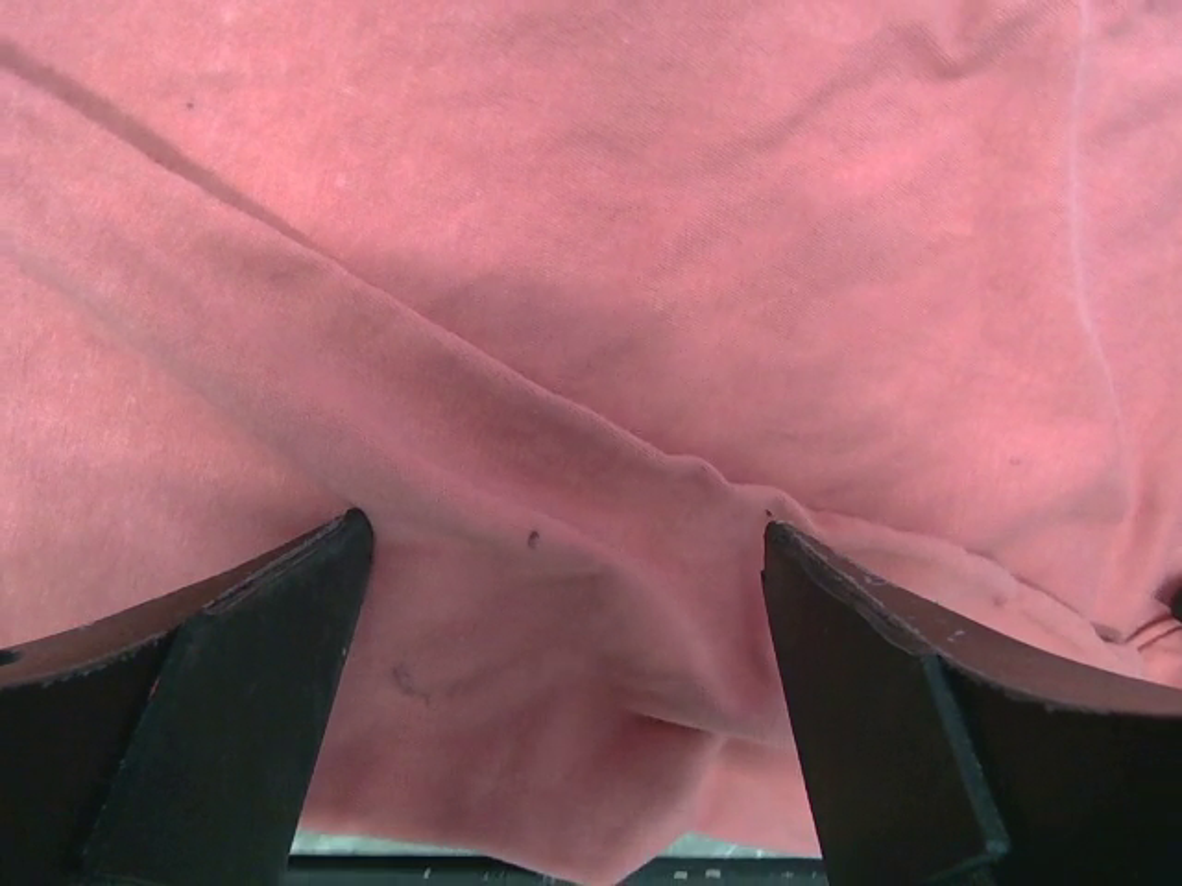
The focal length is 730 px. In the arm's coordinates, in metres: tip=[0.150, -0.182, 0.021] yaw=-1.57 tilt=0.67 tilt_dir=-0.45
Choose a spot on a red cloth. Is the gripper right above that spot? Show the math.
Red cloth: pixel (573, 287)
Where the gripper would land: (551, 522)
Offset right in the picture ~ 0.007 m
Offset up in the picture ~ 0.049 m
Picture right, in the arm's axes = (cos(yaw), sin(yaw)) = (cos(-1.57), sin(-1.57)) = (0.001, -1.000)
Picture up, in the arm's axes = (-sin(yaw), cos(yaw)) = (1.000, 0.001)
Move = offset right * picture right + offset up * picture up = 0.007 * (0.001, -1.000) + 0.049 * (1.000, 0.001) = (0.049, -0.007) m
New position = tip + move = (0.150, -0.182) + (0.049, -0.007) = (0.199, -0.189) m
Distance to move = sqrt(0.049**2 + (-0.007)**2) = 0.049 m
Lined up (within 0.02 m)? 0.049 >= 0.02, so no
